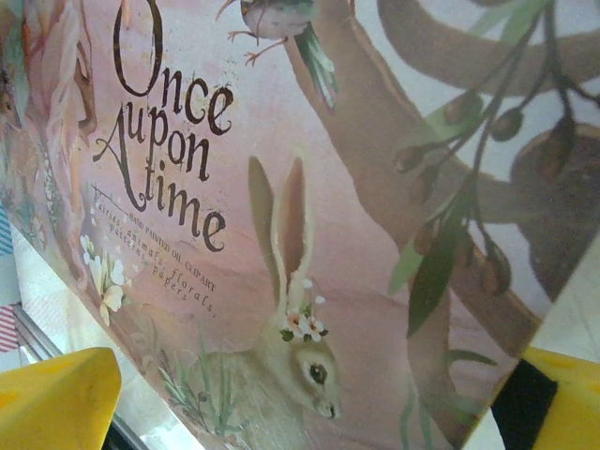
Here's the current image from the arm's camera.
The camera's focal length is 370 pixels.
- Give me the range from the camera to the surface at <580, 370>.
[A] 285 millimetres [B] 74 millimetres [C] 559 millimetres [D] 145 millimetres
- B
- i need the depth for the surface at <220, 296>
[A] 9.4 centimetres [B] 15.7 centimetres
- A
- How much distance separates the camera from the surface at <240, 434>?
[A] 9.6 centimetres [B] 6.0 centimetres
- A
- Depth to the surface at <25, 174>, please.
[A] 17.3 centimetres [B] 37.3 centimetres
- A
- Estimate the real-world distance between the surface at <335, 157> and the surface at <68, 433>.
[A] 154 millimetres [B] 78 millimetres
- B
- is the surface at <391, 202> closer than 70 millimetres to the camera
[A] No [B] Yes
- B
